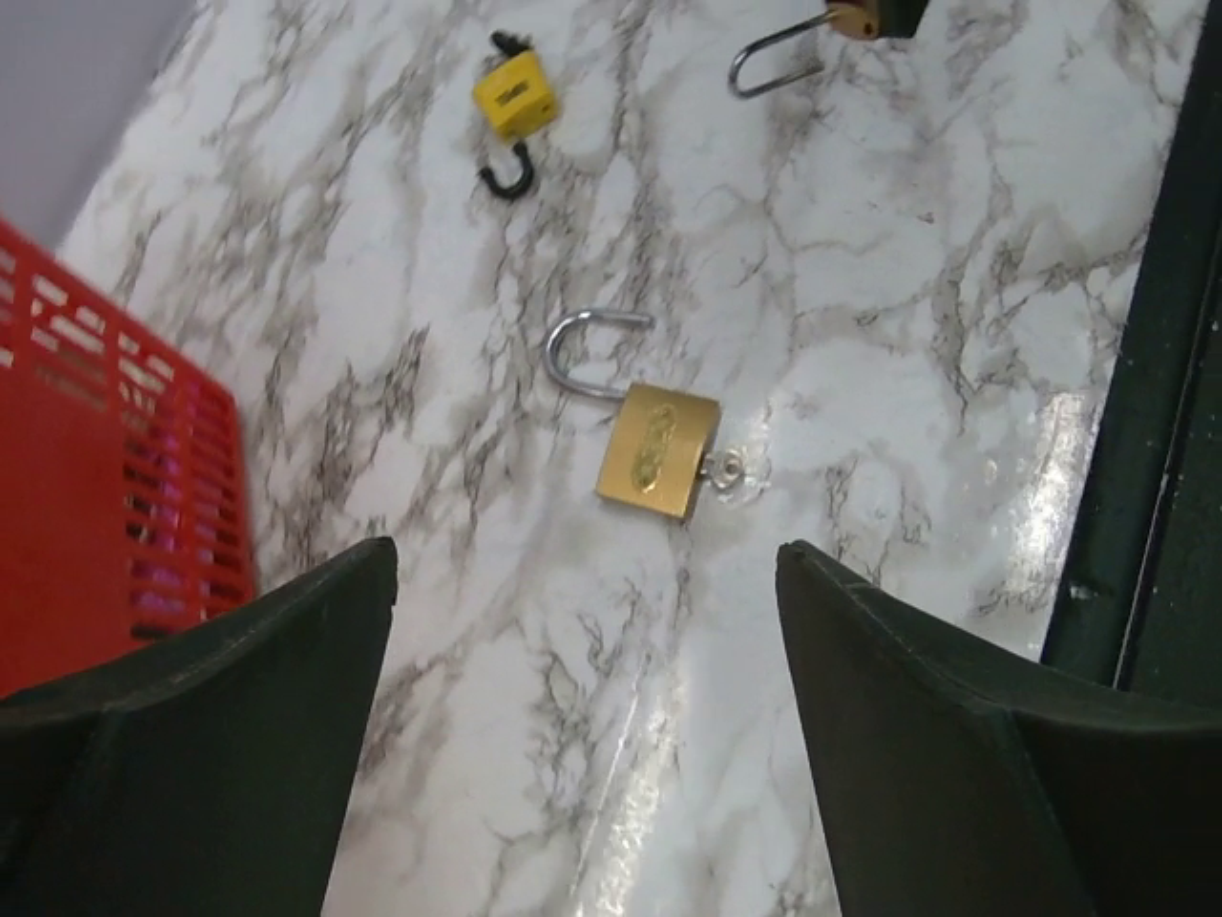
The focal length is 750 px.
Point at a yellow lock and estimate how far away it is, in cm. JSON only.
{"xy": [516, 100], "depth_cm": 46.9}
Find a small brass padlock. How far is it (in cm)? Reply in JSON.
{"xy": [655, 463], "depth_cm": 39.6}
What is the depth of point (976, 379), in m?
0.386
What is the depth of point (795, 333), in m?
0.414
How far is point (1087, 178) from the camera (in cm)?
40.1
